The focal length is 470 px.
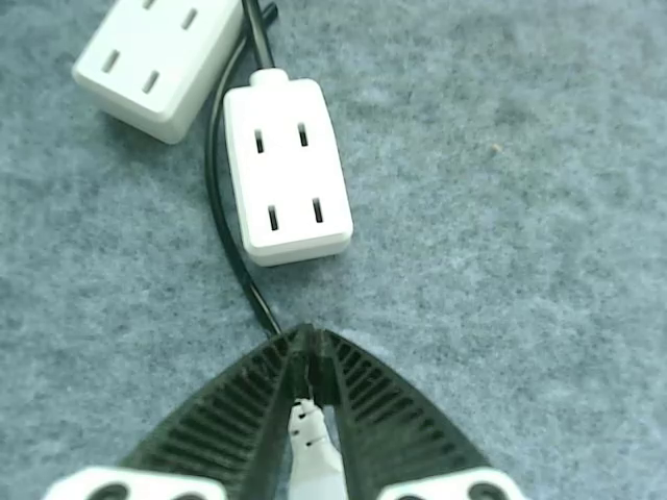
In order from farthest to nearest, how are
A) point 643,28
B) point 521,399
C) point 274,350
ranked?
point 643,28, point 521,399, point 274,350

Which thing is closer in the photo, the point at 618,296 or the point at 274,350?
the point at 274,350

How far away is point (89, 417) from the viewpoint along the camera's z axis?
13.0 cm

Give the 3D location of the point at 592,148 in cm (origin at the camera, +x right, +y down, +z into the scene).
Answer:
(8.1, -3.3, 15.4)

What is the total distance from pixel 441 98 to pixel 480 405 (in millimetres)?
97

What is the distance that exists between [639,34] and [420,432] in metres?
0.161

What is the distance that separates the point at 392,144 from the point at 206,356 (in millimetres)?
86

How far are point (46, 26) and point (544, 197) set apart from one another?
0.556 ft

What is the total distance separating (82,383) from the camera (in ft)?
0.431

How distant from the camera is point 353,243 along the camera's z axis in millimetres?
144

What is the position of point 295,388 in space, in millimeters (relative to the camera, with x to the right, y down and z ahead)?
(-12, 33, 112)

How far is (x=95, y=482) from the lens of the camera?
0.070m

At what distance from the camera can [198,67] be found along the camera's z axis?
0.133 m

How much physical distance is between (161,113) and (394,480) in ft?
0.357

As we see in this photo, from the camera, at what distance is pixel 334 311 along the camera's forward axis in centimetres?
13.9

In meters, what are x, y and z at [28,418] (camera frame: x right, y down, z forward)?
(-0.087, 0.046, 0.129)

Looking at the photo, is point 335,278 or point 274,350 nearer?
point 274,350

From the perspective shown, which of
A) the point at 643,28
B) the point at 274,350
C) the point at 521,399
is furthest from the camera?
the point at 643,28

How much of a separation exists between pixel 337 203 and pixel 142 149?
6.6 cm

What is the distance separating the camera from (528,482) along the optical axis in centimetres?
13.3

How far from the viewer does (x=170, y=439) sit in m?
0.086

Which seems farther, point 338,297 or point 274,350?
point 338,297

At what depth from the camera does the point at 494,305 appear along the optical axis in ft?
0.468
